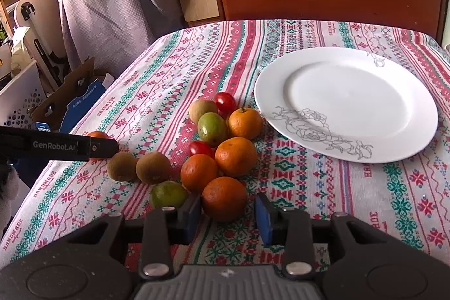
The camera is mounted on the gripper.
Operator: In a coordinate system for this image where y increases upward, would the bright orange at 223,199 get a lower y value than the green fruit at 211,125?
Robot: yes
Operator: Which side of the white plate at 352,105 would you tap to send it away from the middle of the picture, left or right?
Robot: left
